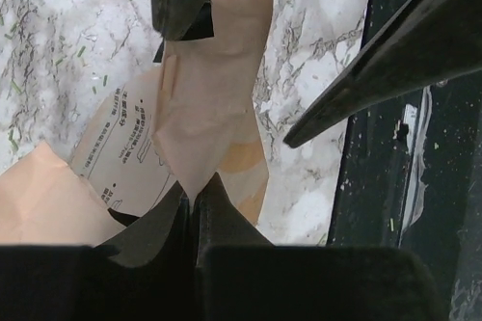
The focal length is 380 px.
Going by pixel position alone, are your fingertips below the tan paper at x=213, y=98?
Yes
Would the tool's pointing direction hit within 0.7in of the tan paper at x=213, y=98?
No
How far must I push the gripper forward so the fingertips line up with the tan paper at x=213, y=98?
Roughly 0.6cm
